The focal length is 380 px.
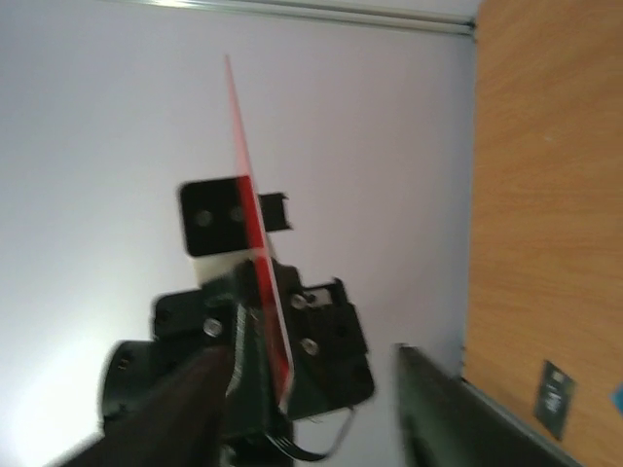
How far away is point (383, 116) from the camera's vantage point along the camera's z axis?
0.771m

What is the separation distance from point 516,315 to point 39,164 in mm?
840

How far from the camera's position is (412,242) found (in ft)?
2.534

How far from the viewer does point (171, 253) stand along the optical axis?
0.715 metres

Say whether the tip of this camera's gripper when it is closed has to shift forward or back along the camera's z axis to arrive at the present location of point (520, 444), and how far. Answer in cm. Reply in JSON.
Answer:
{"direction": "back", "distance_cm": 4.2}

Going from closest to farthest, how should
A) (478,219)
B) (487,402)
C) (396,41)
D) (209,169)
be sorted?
(487,402), (478,219), (209,169), (396,41)

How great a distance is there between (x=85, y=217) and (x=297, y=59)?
1.647 feet

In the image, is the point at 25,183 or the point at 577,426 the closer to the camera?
the point at 577,426

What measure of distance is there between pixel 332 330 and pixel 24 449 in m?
0.792

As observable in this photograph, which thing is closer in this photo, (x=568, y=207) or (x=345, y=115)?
(x=568, y=207)

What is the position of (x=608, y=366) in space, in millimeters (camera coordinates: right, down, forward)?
(320, 144, 403)

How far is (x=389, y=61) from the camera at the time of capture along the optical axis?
0.774 metres

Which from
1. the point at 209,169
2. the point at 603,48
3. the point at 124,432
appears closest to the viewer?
the point at 124,432

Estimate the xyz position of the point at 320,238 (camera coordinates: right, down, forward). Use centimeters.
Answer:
(2.4, 1.6, 75.5)

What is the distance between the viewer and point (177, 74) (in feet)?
2.372

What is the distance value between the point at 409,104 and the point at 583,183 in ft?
1.323

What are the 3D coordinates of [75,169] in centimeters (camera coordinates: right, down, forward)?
(-42.7, -11.2, 69.5)

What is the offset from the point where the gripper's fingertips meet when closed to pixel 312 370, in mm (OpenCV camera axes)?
(1, 18, 47)

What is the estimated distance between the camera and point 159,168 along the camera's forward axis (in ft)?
2.347

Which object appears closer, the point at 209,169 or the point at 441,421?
the point at 441,421

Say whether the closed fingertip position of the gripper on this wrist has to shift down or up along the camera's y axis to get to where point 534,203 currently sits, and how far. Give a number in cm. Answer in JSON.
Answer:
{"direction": "up", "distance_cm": 7.2}

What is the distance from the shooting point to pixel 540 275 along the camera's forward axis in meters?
0.513

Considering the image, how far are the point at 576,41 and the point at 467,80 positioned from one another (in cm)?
32.7

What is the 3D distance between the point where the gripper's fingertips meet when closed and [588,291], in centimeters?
46.7

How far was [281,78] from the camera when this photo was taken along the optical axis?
750 millimetres

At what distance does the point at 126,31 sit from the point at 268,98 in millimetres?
289

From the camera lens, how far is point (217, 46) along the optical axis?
0.735 metres
